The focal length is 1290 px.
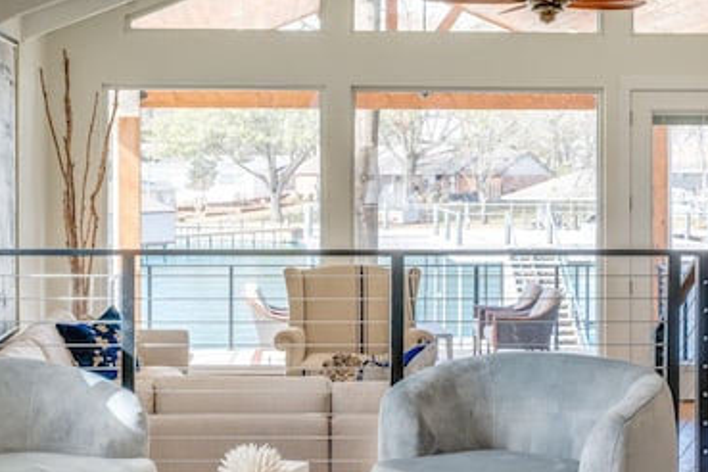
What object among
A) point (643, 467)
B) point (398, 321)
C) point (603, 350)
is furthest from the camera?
point (603, 350)

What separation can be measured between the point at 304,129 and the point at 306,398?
4.30m

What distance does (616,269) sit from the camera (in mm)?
8732

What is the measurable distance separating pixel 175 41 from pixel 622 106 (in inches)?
119

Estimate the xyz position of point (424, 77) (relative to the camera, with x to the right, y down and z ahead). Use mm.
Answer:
(474, -1058, 8720)

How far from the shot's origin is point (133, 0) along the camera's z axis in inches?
329

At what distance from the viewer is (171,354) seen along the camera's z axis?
767 cm

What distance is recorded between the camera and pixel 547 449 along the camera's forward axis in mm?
4149

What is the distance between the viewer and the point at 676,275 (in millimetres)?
4969

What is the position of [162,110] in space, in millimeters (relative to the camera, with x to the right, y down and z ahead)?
(-1299, -850, 8755)

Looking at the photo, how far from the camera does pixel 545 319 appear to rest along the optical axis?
27.3ft

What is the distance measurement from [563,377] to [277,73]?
4.89m

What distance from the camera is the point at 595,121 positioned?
29.0 feet

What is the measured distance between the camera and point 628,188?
28.8 feet

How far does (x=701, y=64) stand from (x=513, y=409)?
5179 mm

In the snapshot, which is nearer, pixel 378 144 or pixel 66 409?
pixel 66 409

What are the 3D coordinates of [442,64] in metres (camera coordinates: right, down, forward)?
(0.59, -1.15, 8.72)

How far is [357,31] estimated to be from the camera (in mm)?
8726

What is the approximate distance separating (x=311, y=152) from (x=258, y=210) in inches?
21.1

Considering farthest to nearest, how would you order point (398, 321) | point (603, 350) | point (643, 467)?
point (603, 350), point (398, 321), point (643, 467)

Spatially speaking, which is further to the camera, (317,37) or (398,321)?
(317,37)

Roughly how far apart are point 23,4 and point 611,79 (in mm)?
3924

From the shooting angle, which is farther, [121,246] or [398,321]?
[121,246]
